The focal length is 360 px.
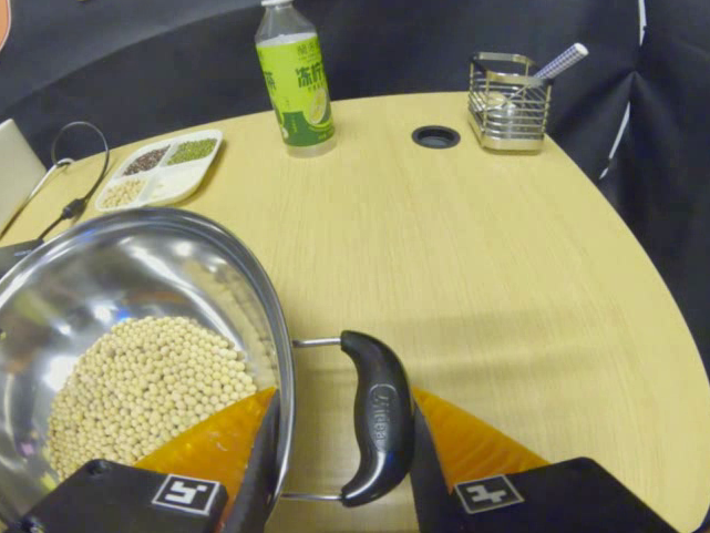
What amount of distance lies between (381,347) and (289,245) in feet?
0.561

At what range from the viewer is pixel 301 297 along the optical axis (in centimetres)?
25.3

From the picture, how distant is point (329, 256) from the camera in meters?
0.277

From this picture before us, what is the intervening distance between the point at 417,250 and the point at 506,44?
571mm

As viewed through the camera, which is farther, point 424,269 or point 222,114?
point 222,114

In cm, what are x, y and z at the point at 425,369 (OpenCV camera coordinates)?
(4.3, 7.0, 20.3)

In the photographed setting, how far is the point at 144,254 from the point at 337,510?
22.0 cm

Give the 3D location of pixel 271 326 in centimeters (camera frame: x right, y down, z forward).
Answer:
(-3.5, 2.9, 14.8)

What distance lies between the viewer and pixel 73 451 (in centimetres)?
15.2

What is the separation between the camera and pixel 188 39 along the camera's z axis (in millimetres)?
457

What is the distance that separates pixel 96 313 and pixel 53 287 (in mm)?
45

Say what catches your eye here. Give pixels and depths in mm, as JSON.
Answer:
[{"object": "pot", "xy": [112, 291], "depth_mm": 227}]

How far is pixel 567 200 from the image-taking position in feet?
0.955

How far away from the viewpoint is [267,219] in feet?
1.040

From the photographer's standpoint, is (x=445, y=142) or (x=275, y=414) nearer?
(x=275, y=414)

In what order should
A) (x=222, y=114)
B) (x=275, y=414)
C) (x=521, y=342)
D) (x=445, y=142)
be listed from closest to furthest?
1. (x=275, y=414)
2. (x=521, y=342)
3. (x=445, y=142)
4. (x=222, y=114)

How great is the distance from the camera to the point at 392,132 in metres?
0.405

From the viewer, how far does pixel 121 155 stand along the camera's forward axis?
47.6 centimetres
